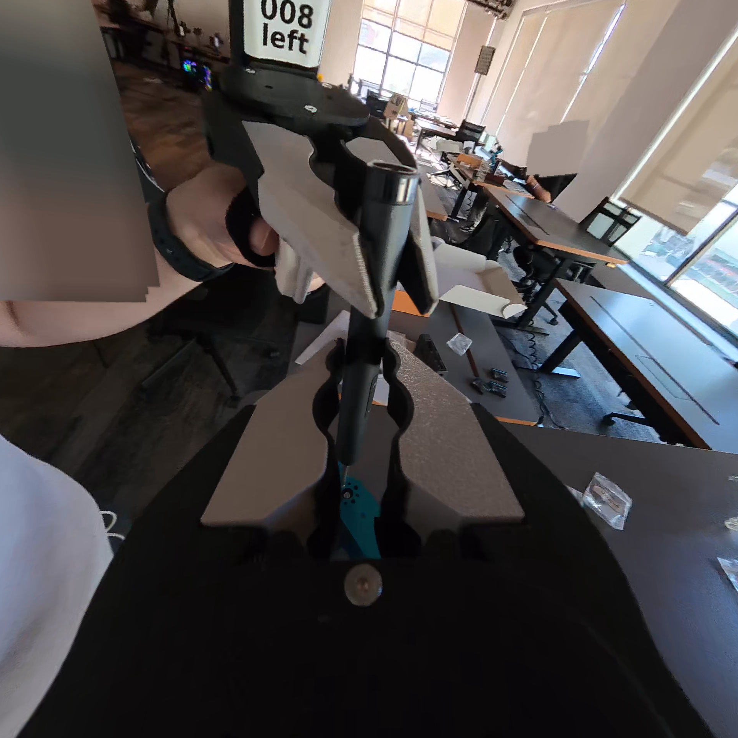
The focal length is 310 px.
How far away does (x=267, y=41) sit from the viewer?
0.500 ft

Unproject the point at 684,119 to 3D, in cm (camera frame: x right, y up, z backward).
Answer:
(334.1, 264.2, -329.9)

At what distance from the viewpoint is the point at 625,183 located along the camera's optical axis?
12.425ft

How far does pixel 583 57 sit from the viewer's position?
4.460 m

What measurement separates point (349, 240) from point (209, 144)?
0.082 metres

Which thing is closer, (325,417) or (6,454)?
(325,417)

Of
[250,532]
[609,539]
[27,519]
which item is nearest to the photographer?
[250,532]

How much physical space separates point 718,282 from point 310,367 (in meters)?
4.519

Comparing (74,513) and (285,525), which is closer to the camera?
(285,525)

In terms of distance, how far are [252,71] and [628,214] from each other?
3209mm

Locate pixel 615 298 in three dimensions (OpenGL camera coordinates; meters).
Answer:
(1.535, 0.439, -1.934)

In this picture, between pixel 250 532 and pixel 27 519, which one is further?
pixel 27 519

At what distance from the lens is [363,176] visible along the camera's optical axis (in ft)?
0.442

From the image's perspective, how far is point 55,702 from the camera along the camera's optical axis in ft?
0.138

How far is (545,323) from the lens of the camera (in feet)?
9.539

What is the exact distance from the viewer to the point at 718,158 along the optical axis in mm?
2995

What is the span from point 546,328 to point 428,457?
10.627 ft

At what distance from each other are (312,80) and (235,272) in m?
1.432

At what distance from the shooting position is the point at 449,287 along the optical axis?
1.219m

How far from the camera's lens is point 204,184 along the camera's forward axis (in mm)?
185

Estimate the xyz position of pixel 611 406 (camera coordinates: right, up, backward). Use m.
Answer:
(1.763, -0.275, -2.262)

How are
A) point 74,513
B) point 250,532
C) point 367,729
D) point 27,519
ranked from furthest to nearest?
point 74,513 → point 27,519 → point 250,532 → point 367,729

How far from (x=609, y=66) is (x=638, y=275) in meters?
2.931
